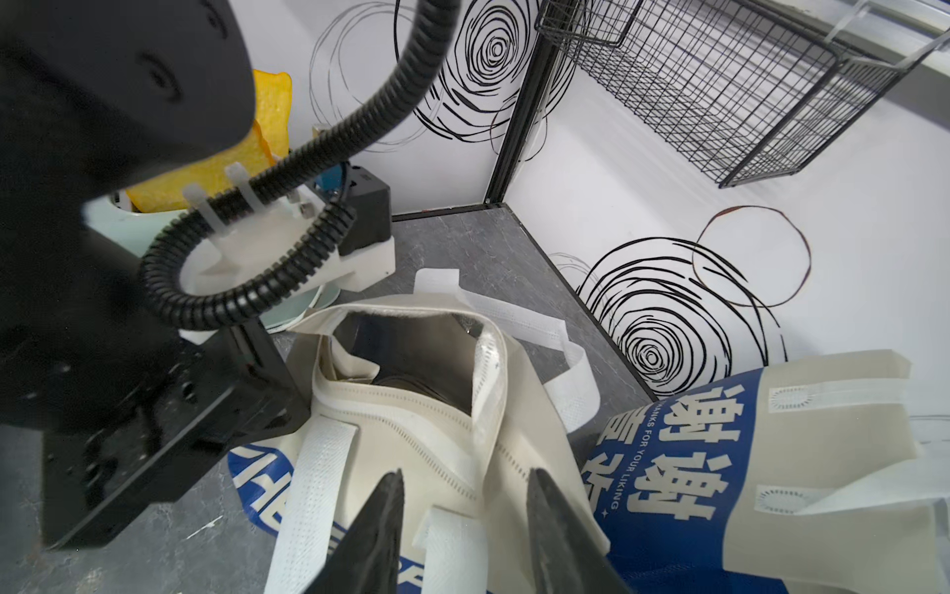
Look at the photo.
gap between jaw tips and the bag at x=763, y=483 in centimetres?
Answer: approx. 24.1 cm
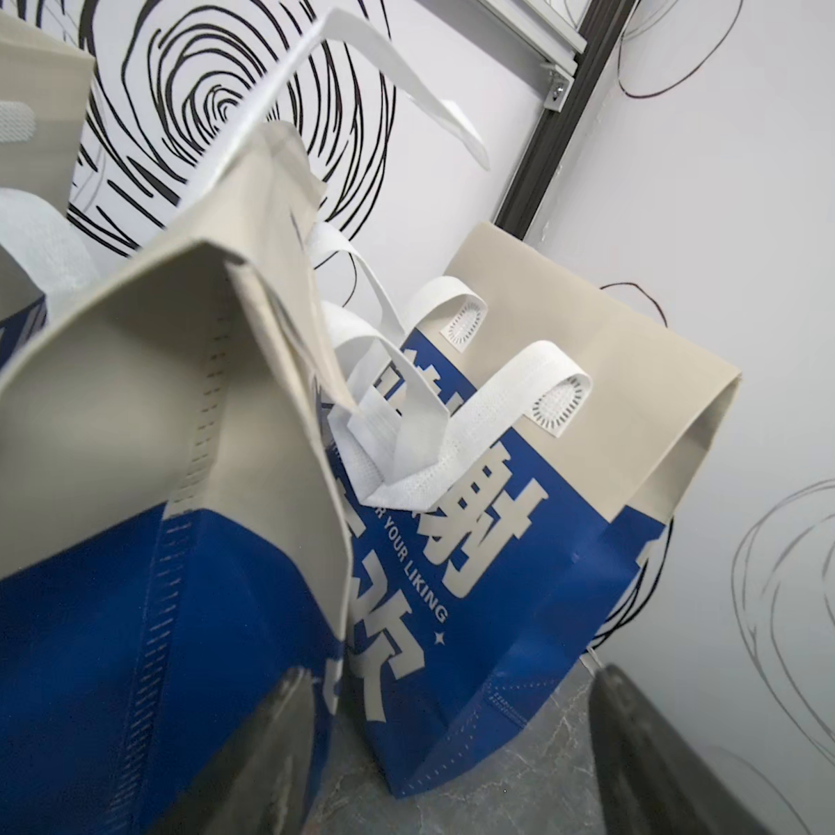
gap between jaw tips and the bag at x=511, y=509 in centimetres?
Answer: approx. 12.8 cm
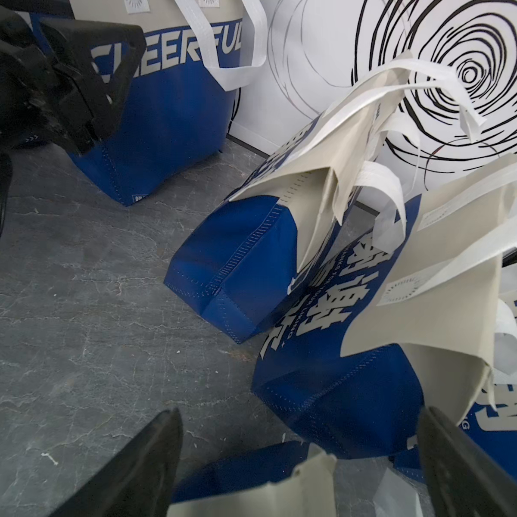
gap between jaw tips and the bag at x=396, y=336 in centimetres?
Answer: approx. 7.0 cm
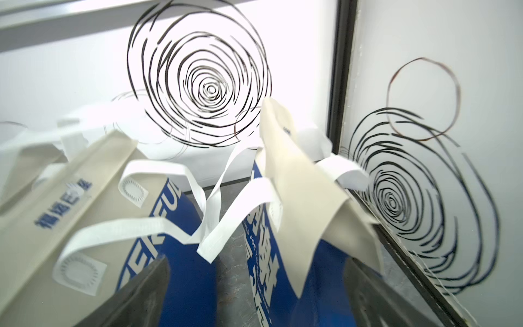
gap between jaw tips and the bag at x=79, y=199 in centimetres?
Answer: approx. 15.2 cm
